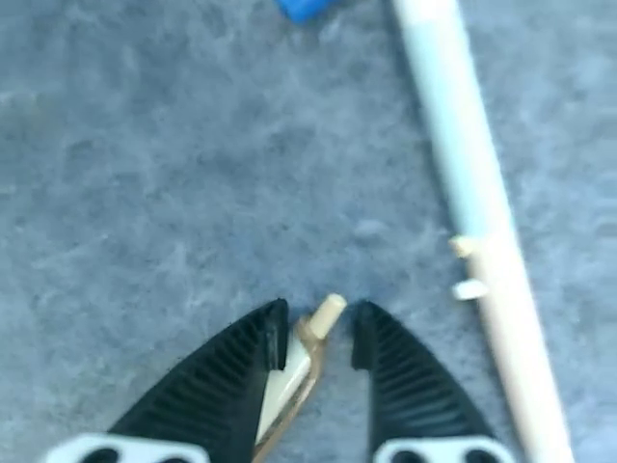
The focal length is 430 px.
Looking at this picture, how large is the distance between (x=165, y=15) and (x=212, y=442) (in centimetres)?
8.8

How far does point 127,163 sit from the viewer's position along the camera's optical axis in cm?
10.7

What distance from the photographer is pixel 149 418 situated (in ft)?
0.268

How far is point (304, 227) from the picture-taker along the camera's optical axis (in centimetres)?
10.8

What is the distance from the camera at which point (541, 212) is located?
104mm

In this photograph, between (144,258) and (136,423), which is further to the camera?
(144,258)

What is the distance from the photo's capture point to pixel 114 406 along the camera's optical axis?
5.23 inches

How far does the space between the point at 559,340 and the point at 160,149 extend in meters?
0.113

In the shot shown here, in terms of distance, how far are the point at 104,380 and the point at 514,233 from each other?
0.122 m

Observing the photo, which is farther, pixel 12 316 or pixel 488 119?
pixel 12 316

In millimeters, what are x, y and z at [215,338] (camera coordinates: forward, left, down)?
(106, 25, 26)

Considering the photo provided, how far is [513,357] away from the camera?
110 mm

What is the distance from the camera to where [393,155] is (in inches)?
3.98

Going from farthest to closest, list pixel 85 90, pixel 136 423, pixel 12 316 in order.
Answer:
pixel 12 316
pixel 85 90
pixel 136 423

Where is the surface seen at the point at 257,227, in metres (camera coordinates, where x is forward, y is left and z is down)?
(0.109, 0.016, -0.001)

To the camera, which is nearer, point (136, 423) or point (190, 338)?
point (136, 423)

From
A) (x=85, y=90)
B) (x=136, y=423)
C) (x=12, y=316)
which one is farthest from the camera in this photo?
(x=12, y=316)

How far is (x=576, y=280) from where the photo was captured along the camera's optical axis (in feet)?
0.358

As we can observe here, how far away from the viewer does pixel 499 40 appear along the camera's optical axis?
0.303 feet

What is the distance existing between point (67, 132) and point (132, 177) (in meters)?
0.018

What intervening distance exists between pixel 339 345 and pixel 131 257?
61mm

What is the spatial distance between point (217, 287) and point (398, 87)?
0.222ft

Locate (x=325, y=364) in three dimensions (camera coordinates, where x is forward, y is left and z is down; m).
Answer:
(0.123, -0.002, 0.037)
